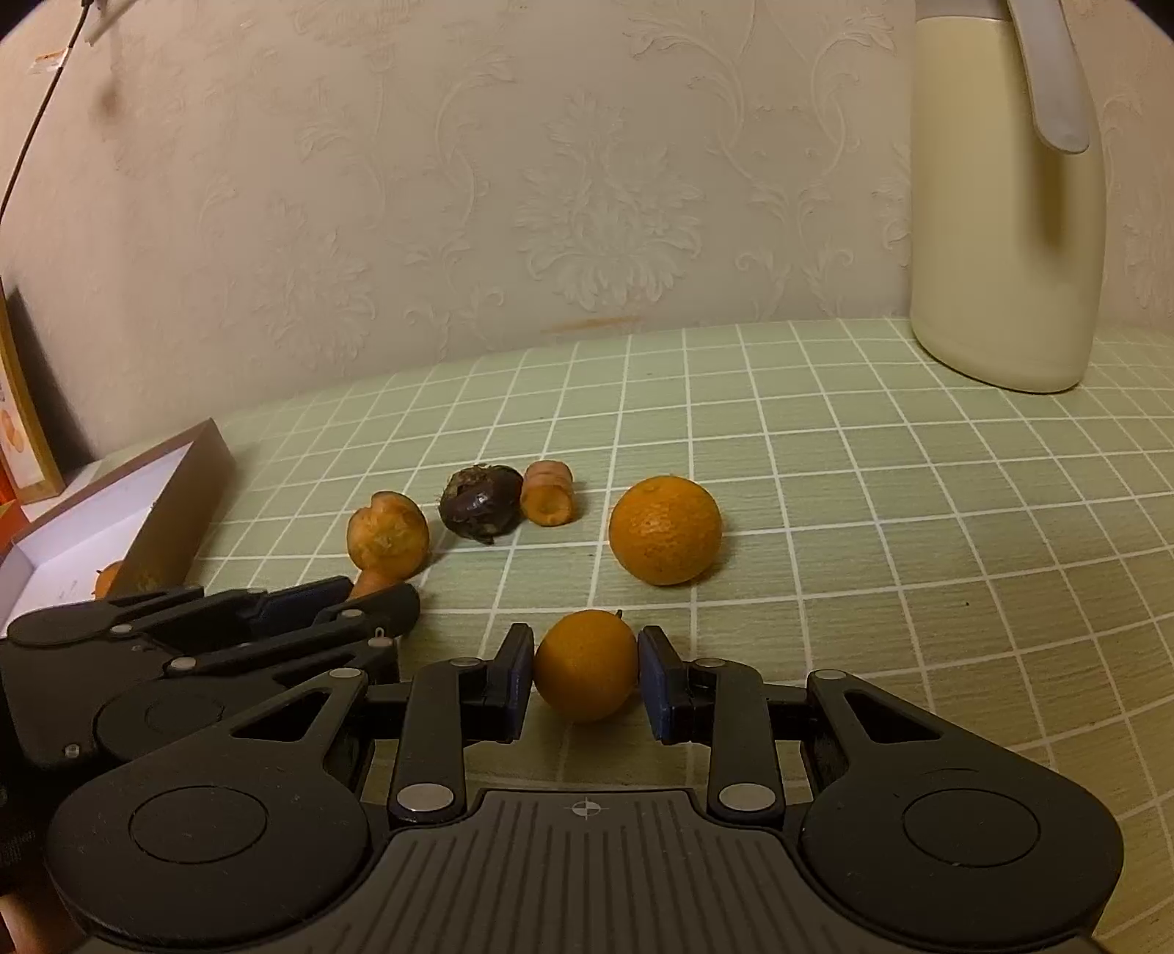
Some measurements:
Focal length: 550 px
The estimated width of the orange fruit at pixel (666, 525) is 39 mm.
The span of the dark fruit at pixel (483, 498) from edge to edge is 35 mm.
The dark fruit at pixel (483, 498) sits 229 mm from the camera.
